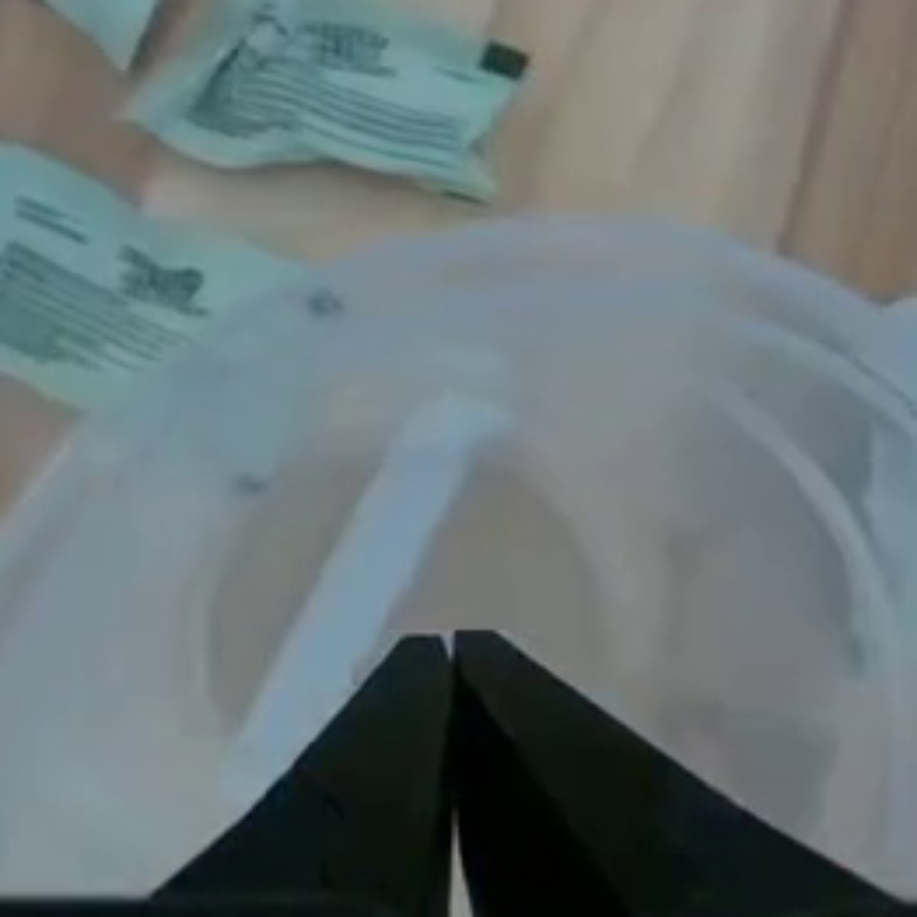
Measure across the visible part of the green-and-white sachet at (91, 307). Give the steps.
Physical size ≈ 3.0 cm
Edges: (54, 396), (134, 209)
Size in pixels = sqrt((134 - 54)^2 + (396 - 209)^2) = 203 px
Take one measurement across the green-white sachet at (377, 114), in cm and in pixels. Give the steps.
Physical size ≈ 4.7 cm
Edges: (196, 35), (485, 161)
Size in pixels = sqrt((485 - 196)^2 + (161 - 35)^2) = 315 px
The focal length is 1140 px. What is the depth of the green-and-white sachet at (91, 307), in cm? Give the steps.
Depth = focal length * physical size / size in pixels = 1140 * 3.0 / 203 = 16.8 cm
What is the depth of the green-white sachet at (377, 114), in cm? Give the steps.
Depth = focal length * physical size / size in pixels = 1140 * 4.7 / 315 = 17.0 cm
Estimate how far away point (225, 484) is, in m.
0.17
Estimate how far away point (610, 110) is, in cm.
17.5
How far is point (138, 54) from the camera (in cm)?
16.9
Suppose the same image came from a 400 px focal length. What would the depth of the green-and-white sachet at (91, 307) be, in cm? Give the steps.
Depth = focal length * physical size / size in pixels = 400 * 3.0 / 203 = 5.9 cm
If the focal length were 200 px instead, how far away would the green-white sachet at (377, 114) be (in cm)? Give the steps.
Depth = focal length * physical size / size in pixels = 200 * 4.7 / 315 = 3.0 cm
